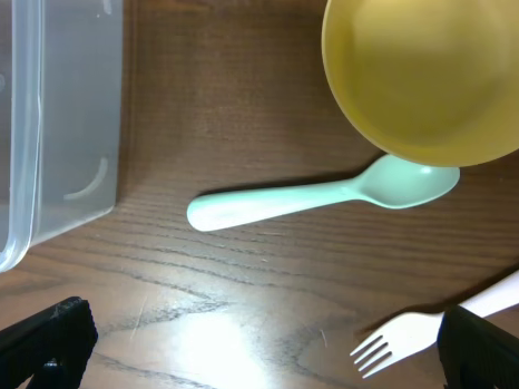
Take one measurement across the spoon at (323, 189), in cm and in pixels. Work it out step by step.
Physical size ≈ 16.0 cm
Endpoints: (189, 205), (459, 174)
Size in pixels = √((459 - 189)² + (205 - 174)²) = 272 px
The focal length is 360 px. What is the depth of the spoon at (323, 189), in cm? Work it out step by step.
Distance = focal length × physical size / size in pixels = 360 × 16.0 / 272 = 21.2 cm
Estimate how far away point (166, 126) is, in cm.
22.7
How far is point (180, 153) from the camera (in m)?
0.23
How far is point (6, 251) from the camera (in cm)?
13.6
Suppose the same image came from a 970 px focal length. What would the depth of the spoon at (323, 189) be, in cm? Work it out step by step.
Distance = focal length × physical size / size in pixels = 970 × 16.0 / 272 = 57.1 cm
